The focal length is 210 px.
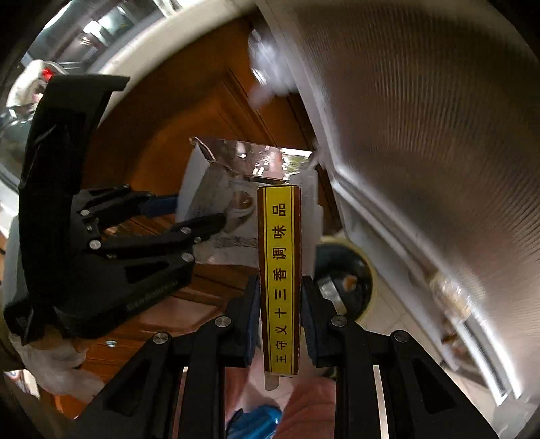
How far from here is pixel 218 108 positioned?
271 millimetres

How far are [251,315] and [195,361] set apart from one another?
35 millimetres

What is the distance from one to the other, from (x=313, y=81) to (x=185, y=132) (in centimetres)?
20.7

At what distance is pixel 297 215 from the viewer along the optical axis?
0.11 meters

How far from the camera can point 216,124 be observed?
0.29 meters

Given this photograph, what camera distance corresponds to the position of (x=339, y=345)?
2.68 inches

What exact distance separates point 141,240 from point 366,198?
1.124 ft

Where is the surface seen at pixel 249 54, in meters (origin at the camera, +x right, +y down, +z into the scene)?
(-0.038, -0.252, 0.217)

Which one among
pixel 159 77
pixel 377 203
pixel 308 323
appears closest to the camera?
pixel 308 323

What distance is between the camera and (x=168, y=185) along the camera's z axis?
0.33 metres

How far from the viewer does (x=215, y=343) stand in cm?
6.5

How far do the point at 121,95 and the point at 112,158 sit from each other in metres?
0.10

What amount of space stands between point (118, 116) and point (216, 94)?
0.15 meters

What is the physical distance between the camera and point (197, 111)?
25.7cm

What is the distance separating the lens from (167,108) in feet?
0.75

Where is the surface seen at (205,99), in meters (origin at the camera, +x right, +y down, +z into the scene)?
(-0.105, -0.193, 0.248)

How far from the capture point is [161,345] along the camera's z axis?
0.200ft

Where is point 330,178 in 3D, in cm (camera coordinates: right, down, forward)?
(11.2, -11.0, 41.6)

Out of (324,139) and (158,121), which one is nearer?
(158,121)

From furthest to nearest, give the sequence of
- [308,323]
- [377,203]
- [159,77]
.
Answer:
1. [377,203]
2. [159,77]
3. [308,323]

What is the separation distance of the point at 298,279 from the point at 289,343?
1.45 inches

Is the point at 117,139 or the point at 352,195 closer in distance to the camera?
the point at 117,139

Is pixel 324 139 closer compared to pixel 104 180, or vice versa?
pixel 104 180
